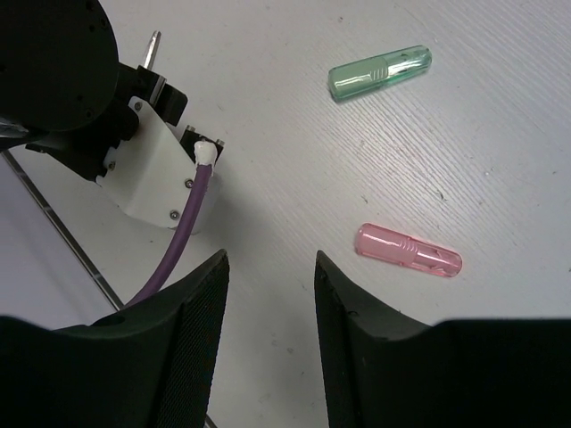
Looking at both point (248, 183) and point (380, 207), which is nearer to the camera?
point (380, 207)

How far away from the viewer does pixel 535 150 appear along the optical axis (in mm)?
273

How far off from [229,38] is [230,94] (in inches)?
2.14

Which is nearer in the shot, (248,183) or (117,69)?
(117,69)

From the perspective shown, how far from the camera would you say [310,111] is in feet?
1.029

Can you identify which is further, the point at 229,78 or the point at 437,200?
the point at 229,78

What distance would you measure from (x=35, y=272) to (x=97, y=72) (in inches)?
13.23

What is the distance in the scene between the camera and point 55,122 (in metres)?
0.125

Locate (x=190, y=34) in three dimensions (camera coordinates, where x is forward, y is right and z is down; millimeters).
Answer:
(340, -94, -182)

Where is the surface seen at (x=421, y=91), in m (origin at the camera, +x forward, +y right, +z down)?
(0.293, 0.114, -0.108)

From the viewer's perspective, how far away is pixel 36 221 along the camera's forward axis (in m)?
0.378

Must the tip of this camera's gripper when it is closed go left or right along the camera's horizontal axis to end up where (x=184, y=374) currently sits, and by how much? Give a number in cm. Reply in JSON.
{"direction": "left", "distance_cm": 1.8}

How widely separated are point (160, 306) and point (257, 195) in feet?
0.791

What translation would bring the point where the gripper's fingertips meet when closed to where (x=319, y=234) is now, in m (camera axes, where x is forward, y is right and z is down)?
(0.161, 0.037, -0.003)

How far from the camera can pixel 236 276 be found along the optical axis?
0.328 meters

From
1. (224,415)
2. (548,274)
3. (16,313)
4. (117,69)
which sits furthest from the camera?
(16,313)

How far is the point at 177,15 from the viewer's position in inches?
13.53

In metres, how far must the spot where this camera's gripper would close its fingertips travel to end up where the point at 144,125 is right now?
0.118

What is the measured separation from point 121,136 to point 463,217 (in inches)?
10.23

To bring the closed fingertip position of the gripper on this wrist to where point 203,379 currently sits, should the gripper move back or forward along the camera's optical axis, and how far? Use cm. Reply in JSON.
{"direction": "back", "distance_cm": 4.6}

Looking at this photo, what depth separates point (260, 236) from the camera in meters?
0.323

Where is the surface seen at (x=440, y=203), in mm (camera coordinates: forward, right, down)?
(289, 128, -13)

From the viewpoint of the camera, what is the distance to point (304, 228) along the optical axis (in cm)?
31.4

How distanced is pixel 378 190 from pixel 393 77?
96mm

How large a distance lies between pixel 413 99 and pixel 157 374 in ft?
0.967

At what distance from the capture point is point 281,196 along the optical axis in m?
0.319

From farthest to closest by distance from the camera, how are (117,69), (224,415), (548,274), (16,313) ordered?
(16,313)
(224,415)
(548,274)
(117,69)
